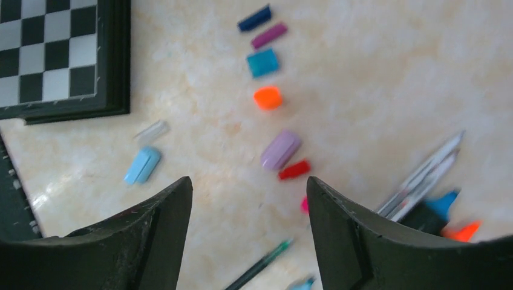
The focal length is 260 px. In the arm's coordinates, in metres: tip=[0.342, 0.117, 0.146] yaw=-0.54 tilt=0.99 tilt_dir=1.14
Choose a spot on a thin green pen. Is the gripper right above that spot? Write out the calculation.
Thin green pen: pixel (259, 266)
Spot straight below the gripper: (271, 180)
Offset right in the image ≈ -0.013 m
Offset up in the image ≈ -0.088 m
Image right, in the arm's axes = (cos(yaw), sin(yaw)) = (cos(-0.54), sin(-0.54)) = (0.858, -0.514)
Image up, in the arm's axes = (-sin(yaw), cos(yaw)) = (0.514, 0.858)
Move = offset right * image right + offset up * image up = -0.013 * (0.858, -0.514) + (-0.088) * (0.514, 0.858) = (-0.056, -0.069) m
New position = tip + move = (0.342, 0.117) + (-0.056, -0.069) = (0.286, 0.048) m
Distance to move = sqrt((-0.056)^2 + (-0.069)^2) = 0.089 m
Lined up (within 0.02 m)? 0.089 >= 0.02, so no
